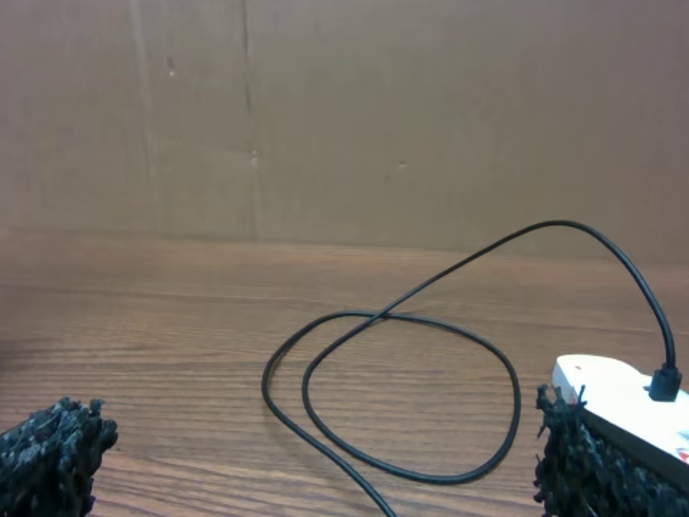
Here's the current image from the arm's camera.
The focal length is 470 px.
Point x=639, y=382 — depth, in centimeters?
30.4 centimeters
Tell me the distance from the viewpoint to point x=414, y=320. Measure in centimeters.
47.1 centimeters
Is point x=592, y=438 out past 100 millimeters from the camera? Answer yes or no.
no
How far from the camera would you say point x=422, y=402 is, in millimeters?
366 millimeters
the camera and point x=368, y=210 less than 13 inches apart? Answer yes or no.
no
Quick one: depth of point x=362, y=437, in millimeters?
333 millimeters
